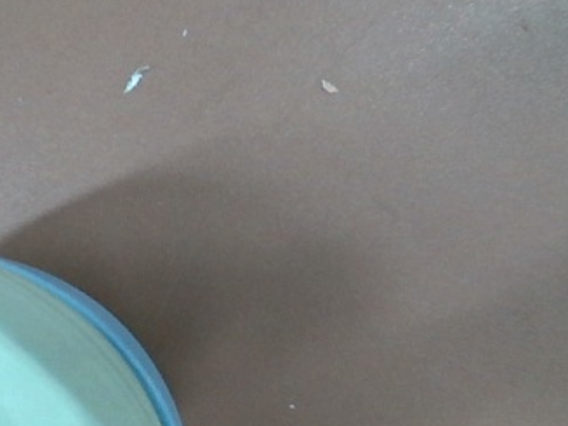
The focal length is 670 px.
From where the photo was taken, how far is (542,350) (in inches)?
8.07

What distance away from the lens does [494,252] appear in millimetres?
203

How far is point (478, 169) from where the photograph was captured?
0.201 metres

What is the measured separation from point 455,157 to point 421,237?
25 mm

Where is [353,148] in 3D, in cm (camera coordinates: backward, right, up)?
(-20.1, 2.0, 1.9)

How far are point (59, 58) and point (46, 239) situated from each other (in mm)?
55

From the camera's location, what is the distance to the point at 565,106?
0.199 metres

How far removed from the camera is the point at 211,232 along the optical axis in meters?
0.204

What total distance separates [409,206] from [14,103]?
0.123m

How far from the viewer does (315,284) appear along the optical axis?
20.5cm

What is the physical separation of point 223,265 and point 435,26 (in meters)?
0.092

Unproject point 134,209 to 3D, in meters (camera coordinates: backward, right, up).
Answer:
(-0.204, -0.046, 0.001)

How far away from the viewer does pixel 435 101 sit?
0.200 m

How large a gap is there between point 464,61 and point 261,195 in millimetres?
69

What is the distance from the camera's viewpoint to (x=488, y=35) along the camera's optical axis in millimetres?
198

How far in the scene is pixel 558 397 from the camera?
0.676 feet

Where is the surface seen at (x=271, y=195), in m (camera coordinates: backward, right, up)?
(-0.203, -0.004, 0.005)

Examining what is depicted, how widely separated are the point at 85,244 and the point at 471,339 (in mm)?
121
